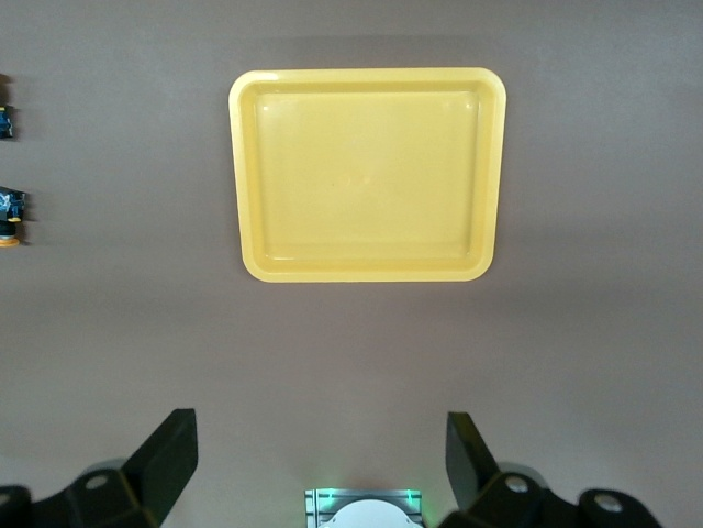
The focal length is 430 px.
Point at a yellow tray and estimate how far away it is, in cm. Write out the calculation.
Location: (367, 169)
Edges: (236, 177), (499, 173)
Apparent size = √((499 - 236)² + (177 - 173)²) = 263 px
True size ≈ 33.1 cm
Depth = focal length · true size / apparent size = 430 · 33.1 / 263 = 54.1 cm
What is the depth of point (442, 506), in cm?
71.9
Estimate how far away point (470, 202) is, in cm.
56.6
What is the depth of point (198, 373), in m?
0.650
